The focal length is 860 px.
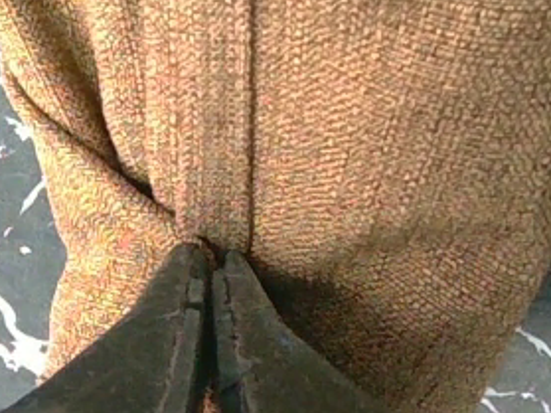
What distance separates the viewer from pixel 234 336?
101 millimetres

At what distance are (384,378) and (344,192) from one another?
0.108 ft

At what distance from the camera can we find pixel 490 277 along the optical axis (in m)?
0.131

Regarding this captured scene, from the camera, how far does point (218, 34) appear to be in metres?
0.121

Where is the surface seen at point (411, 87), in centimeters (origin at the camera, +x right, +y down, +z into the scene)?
(1.9, -1.6, 11.8)

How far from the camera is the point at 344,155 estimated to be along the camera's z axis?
0.408ft

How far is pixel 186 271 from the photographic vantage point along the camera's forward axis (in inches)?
4.97

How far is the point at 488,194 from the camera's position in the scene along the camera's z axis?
4.90 inches

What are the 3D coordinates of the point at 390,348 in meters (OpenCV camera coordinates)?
(0.018, 0.022, 0.138)

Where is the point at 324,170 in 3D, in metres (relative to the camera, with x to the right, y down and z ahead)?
(0.007, -0.005, 0.126)

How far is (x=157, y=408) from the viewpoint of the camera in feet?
0.260

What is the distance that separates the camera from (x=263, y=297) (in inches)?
4.61

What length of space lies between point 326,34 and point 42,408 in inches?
2.51

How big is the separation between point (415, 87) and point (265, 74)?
0.070 ft

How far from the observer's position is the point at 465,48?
0.114m

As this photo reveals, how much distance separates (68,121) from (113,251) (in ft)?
0.081
